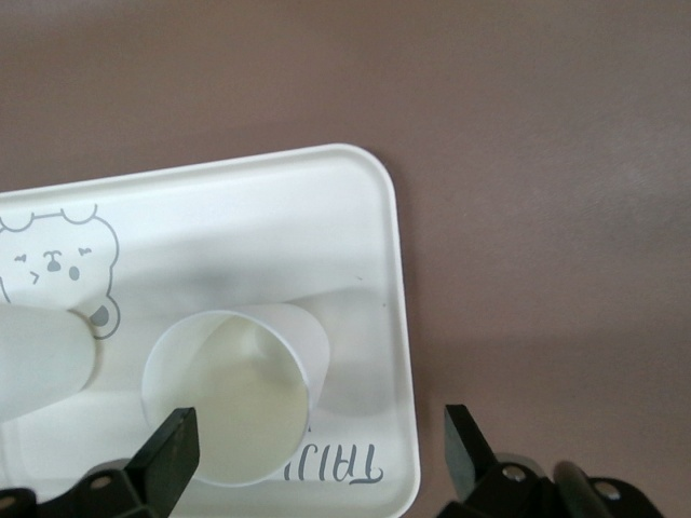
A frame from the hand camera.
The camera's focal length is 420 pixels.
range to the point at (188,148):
26.3 cm
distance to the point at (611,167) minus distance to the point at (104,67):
-4.9 cm
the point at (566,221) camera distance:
22.7 cm
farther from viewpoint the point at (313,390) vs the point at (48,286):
The point at (48,286)
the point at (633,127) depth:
21.9 cm
